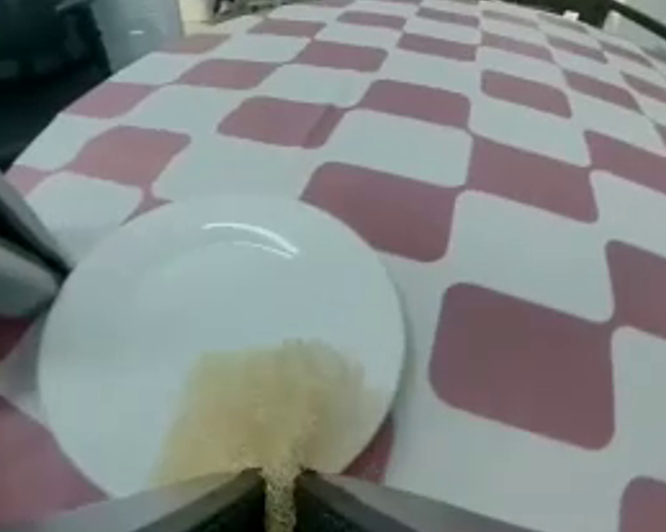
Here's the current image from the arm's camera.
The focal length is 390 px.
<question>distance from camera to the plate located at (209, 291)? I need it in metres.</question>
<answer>The camera is 0.168 m from the plate located at (209, 291).</answer>
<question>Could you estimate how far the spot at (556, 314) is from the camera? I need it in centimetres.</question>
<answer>I'd estimate 17.4 cm.</answer>
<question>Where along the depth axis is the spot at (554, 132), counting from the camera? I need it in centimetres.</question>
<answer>28.4 cm, roughly.</answer>
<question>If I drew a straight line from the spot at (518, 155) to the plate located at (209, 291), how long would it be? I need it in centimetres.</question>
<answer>Close to 22.4 cm.</answer>
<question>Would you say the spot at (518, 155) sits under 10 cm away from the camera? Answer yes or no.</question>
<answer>no</answer>
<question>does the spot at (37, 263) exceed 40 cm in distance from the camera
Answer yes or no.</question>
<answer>no</answer>
